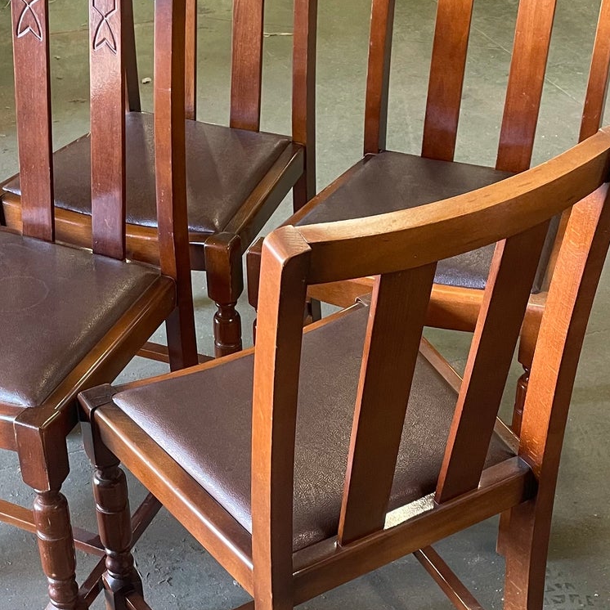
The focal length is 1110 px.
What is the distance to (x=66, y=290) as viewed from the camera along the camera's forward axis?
1.63m

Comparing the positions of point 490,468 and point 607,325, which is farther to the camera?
point 607,325

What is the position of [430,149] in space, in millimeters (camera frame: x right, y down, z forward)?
(230, -285, 2073)

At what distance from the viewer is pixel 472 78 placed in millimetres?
3624

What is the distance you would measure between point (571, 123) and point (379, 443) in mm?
2380

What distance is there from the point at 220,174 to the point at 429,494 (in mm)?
872

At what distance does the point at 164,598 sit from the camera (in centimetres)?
179

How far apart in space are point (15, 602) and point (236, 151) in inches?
35.2

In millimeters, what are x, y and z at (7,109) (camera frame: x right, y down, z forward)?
(-904, -591, 3397)

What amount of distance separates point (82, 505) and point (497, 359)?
1034mm

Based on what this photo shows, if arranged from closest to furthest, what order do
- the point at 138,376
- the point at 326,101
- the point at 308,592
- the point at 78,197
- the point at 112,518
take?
the point at 308,592 → the point at 112,518 → the point at 78,197 → the point at 138,376 → the point at 326,101

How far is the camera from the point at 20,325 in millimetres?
1552

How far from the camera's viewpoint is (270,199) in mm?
2005

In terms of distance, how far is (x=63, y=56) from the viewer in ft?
12.1

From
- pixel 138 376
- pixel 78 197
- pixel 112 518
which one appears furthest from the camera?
pixel 138 376

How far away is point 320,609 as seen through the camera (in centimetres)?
177

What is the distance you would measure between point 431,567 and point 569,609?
263 mm

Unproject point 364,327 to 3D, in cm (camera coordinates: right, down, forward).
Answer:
(8, 3, 157)

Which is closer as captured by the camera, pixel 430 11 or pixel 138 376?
pixel 138 376

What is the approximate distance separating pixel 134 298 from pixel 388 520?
56 centimetres

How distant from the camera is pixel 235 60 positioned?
213 centimetres

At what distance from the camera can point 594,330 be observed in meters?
2.45

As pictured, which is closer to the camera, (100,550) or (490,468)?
(490,468)
